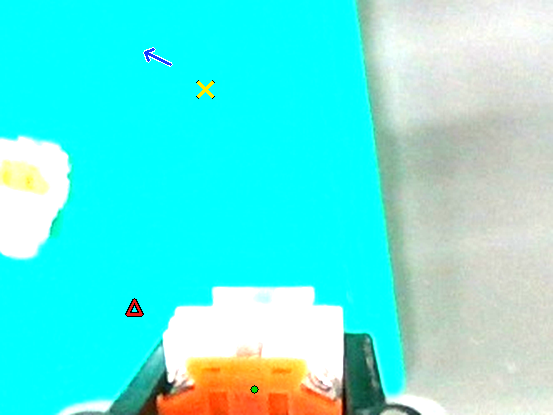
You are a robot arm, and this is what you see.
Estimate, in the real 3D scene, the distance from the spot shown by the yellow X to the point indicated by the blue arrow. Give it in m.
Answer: 0.037 m
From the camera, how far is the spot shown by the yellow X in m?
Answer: 0.347 m
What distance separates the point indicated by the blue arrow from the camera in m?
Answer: 0.339 m
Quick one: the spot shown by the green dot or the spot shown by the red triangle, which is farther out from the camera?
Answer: the spot shown by the red triangle
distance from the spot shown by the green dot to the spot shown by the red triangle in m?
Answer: 0.302 m
